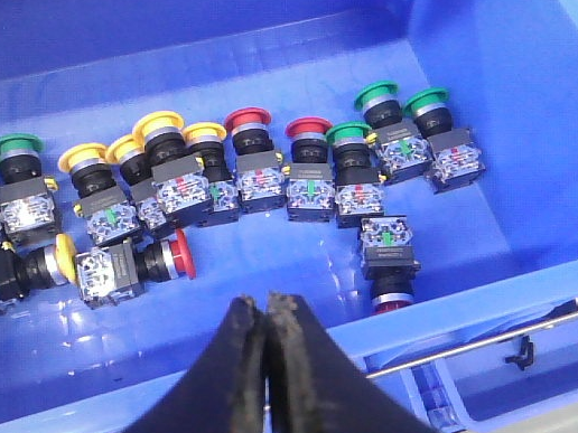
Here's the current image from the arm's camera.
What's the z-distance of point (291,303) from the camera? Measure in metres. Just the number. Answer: 0.109
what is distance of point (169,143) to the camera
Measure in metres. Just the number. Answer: 0.382
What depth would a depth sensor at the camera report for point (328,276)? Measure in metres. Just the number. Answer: 0.408
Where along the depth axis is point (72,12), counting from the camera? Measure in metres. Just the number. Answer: 0.409
